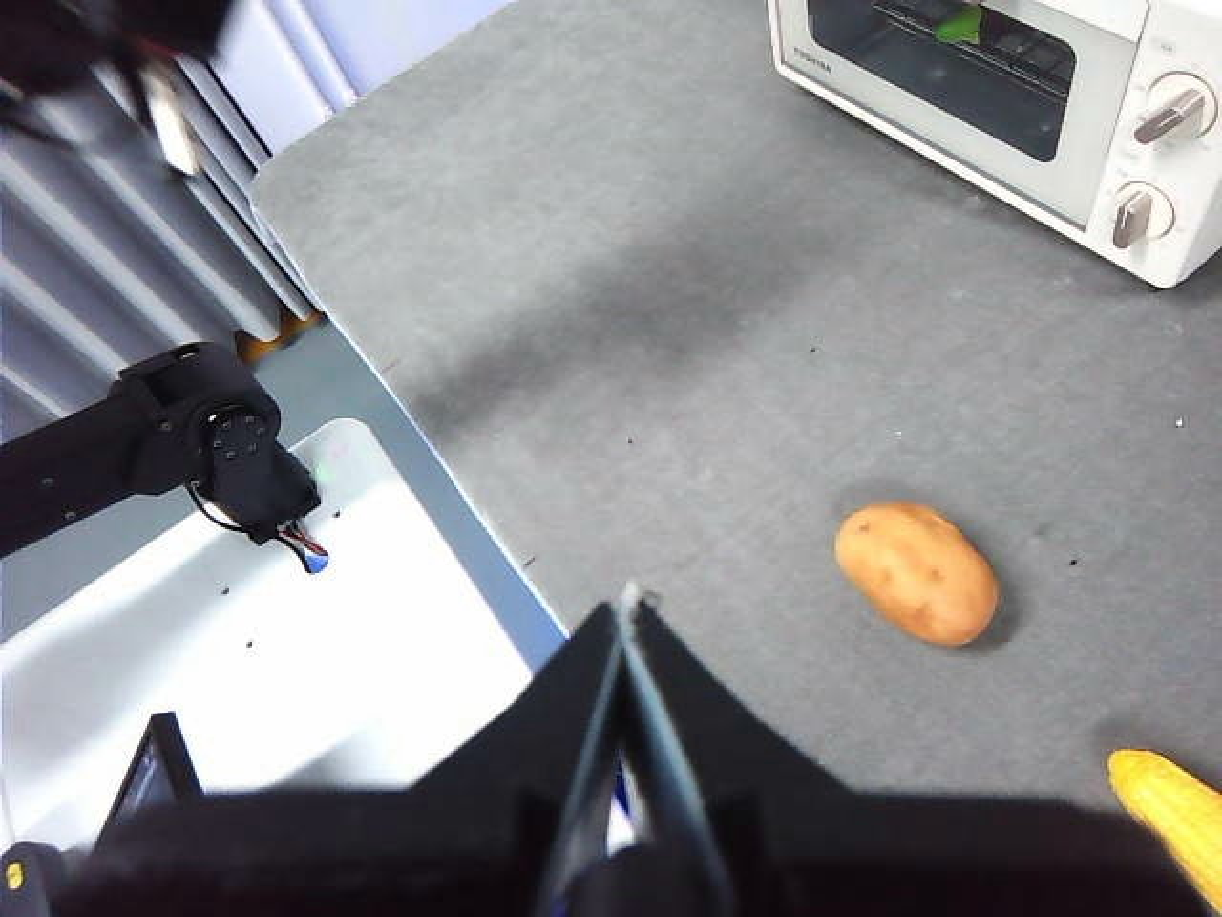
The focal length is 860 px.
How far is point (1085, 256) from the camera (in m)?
0.593
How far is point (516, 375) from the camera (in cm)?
65.5
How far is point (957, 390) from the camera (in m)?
0.566
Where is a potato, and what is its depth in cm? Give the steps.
Pixel: (913, 564)
Endpoints: (857, 510), (980, 633)
Apparent size = sqrt((980 - 857)**2 + (633 - 510)**2) = 174 px
Physical size ~ 9.0 cm
Distance = focal length * physical size / apparent size = 860 * 9.0 / 174 = 44.5 cm
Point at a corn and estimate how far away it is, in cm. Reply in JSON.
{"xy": [1159, 793], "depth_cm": 40.0}
